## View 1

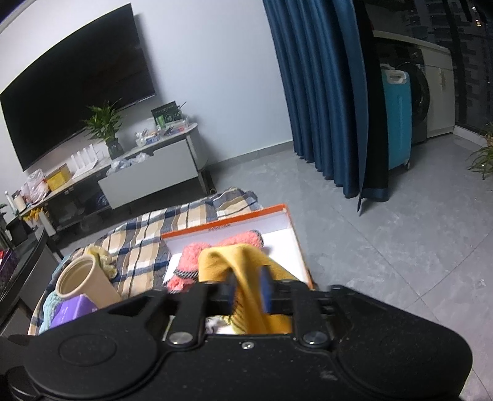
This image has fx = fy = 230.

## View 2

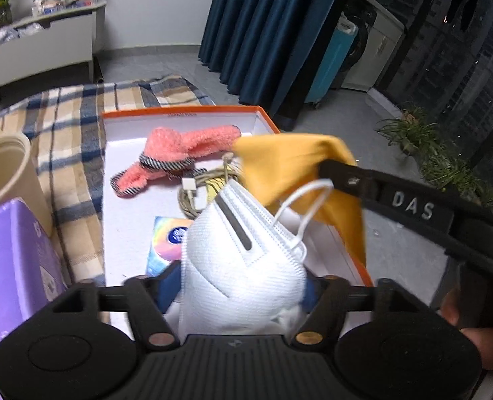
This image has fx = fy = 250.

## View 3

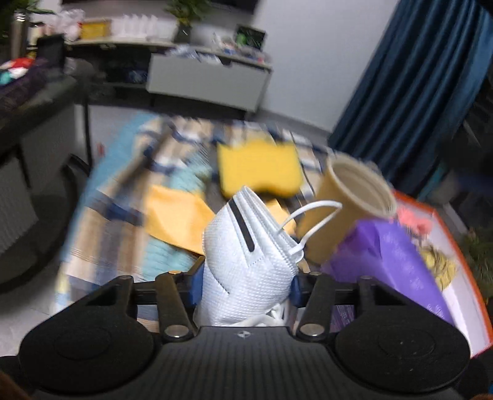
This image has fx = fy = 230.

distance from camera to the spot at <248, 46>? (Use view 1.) ~48.9 inches
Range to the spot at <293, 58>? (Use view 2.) ~31.7 inches
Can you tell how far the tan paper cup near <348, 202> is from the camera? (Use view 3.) ~6.7 inches
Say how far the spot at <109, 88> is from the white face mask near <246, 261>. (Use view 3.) ~56.4 inches
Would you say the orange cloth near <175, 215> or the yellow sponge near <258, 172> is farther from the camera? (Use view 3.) The yellow sponge
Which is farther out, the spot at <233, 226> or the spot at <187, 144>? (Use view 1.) The spot at <187, 144>
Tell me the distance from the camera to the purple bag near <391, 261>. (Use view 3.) ~5.2 inches
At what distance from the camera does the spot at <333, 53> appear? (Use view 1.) ~27.2 inches
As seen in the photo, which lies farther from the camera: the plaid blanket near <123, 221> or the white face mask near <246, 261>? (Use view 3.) The plaid blanket
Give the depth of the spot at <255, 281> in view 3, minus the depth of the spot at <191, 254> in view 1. -7.6 inches
